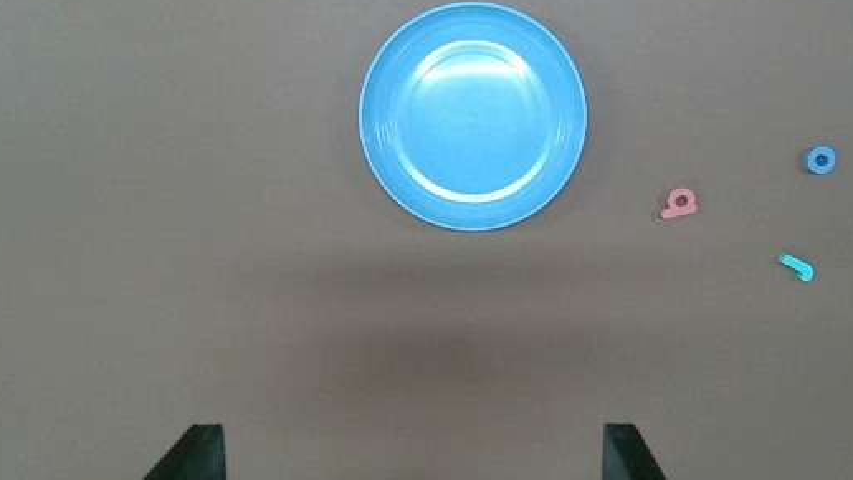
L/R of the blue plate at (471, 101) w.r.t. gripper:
right
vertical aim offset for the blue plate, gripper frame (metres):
up 0.110
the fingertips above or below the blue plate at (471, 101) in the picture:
below
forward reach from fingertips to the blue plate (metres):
0.421
